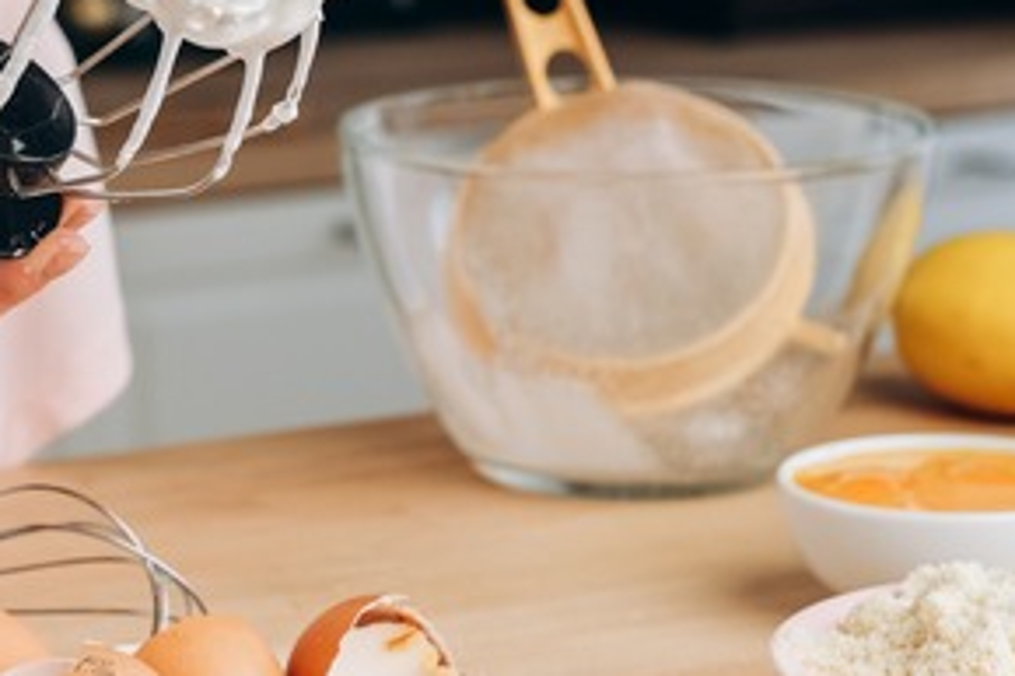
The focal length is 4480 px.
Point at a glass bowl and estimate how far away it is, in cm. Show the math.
Location: (642, 274)
Opposite edges: (383, 288), (908, 260)
Apparent size = √((908 - 383)² + (288 - 260)²) = 526 px
Actual size ≈ 17.8 cm
Distance from the camera = focal length · actual size / apparent size = 4480 · 17.8 / 526 = 151.6 cm
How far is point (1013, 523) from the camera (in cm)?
136.1
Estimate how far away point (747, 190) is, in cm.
149.2
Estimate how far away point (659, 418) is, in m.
1.50
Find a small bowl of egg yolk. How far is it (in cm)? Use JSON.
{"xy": [939, 502], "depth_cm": 140.5}
